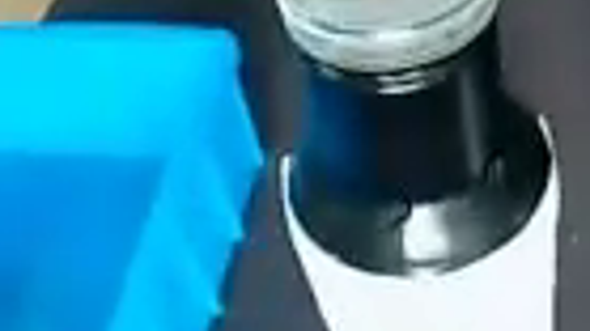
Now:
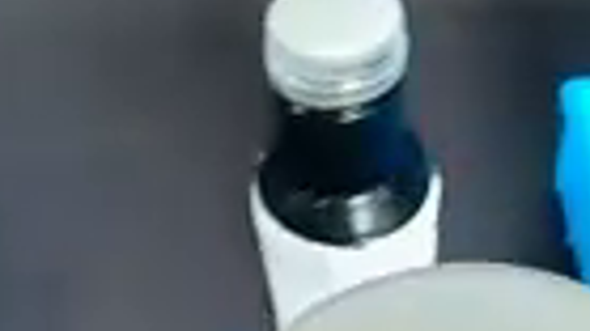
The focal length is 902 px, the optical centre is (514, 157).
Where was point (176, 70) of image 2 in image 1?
[575, 2]
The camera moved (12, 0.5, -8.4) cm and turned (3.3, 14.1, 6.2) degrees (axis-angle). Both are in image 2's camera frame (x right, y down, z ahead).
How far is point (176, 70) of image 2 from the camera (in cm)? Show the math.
Match in image 1: (575, 2)
Lens distortion: too large to triangulate
Depth ≈ 51.3 cm
